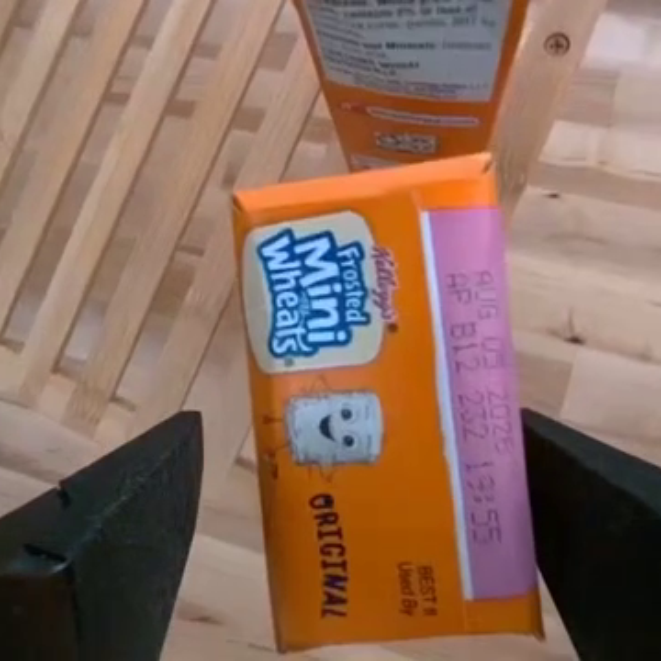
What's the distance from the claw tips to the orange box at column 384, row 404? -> 2.4 centimeters.
